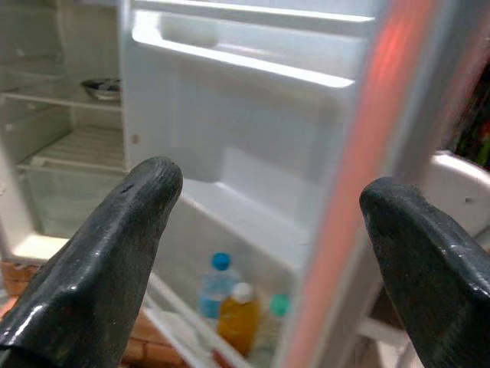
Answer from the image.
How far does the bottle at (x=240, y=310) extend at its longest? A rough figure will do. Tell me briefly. close to 10 cm
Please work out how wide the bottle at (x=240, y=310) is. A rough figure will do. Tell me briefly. 6 cm or so.
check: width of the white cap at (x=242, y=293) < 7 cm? Yes.
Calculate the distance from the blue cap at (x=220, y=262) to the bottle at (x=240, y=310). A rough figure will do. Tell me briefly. Looks like 8 cm.
